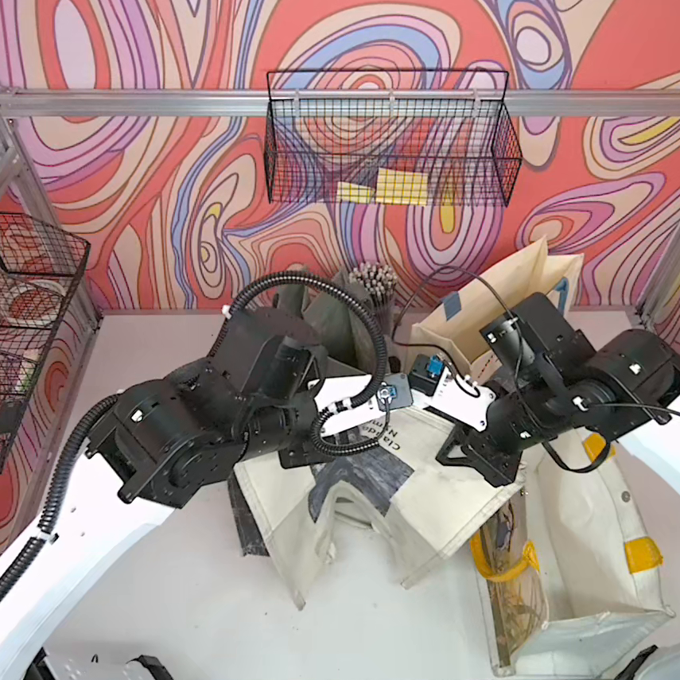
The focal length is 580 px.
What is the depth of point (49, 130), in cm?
95.6
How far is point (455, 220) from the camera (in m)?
1.12
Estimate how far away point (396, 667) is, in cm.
79.8
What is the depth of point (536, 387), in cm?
54.5
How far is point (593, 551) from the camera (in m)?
0.74
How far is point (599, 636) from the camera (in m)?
0.66
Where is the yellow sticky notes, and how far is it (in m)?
(396, 186), 0.937 m
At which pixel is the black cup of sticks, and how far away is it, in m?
(375, 281), 1.019 m
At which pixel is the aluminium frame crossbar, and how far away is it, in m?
(276, 106), 0.896 m
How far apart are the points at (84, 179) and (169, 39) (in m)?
0.30
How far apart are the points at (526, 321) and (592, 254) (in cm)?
75.7
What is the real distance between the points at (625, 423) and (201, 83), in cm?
80.6
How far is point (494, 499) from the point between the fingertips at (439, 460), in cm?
7.4
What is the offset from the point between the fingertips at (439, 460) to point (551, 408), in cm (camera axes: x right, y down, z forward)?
6.4, -7.4, -18.7
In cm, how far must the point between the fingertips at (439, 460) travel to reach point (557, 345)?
22.4
